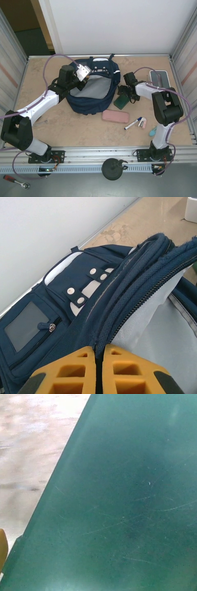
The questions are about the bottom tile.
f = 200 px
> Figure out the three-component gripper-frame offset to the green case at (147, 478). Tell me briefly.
0.6 in right, 1.5 in up and 0.3 in back, gripper frame.
